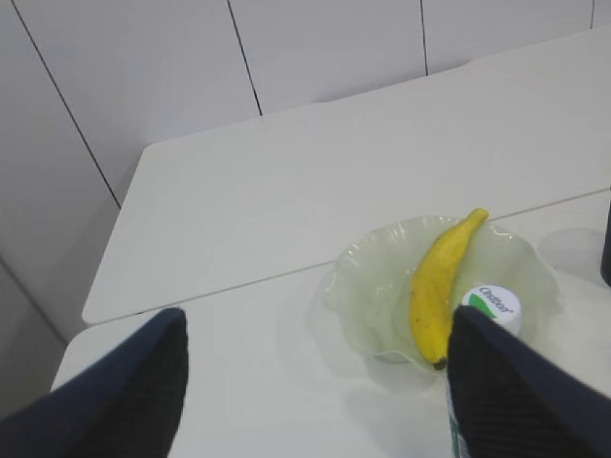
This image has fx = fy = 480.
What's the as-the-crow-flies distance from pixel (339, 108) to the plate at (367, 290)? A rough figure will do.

591 millimetres

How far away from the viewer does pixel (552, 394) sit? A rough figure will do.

79 millimetres

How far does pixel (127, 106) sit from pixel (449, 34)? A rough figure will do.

713 millimetres

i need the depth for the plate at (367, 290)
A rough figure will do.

532 millimetres

